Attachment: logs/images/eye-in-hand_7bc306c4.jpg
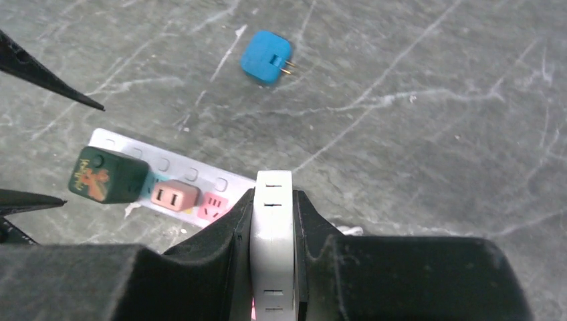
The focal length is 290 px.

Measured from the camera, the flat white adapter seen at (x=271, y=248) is 4.4 inches away.
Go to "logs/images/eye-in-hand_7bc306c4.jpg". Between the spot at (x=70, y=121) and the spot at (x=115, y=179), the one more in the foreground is the spot at (x=115, y=179).
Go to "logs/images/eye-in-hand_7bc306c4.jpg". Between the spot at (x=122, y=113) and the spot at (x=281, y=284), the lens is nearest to the spot at (x=281, y=284).
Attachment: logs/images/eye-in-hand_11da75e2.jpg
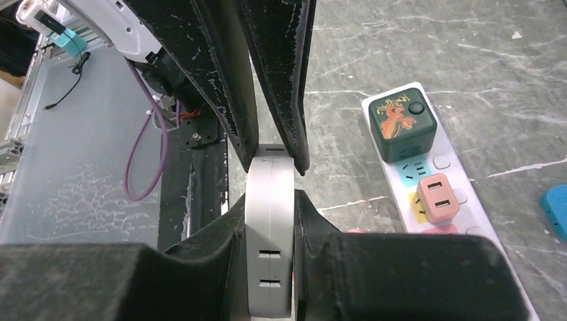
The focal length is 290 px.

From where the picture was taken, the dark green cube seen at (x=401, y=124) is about 11.6 inches away.
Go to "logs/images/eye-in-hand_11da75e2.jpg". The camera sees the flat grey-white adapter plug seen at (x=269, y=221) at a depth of 3.8 inches.
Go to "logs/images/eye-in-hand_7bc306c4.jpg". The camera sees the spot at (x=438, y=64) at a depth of 15.5 inches.
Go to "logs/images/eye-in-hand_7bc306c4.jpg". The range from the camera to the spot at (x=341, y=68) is 16.0 inches.
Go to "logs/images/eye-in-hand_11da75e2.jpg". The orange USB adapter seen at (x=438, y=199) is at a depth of 10.6 inches.
